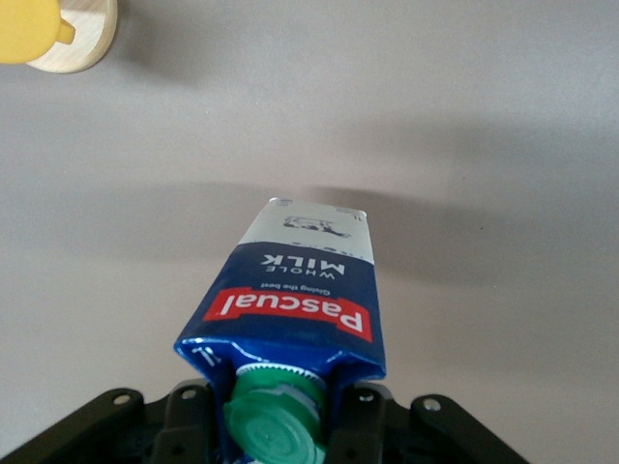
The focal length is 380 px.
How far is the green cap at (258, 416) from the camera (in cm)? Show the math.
Physical size ≈ 2.8 cm
Edge pixels: (224, 416), (319, 416)
Size in pixels = 319 - 224 = 95 px
Distance from the camera = focal length · physical size / size in pixels = 380 · 2.8 / 95 = 11.2 cm
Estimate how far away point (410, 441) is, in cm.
10.5
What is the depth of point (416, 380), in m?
0.46
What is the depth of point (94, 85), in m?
0.38
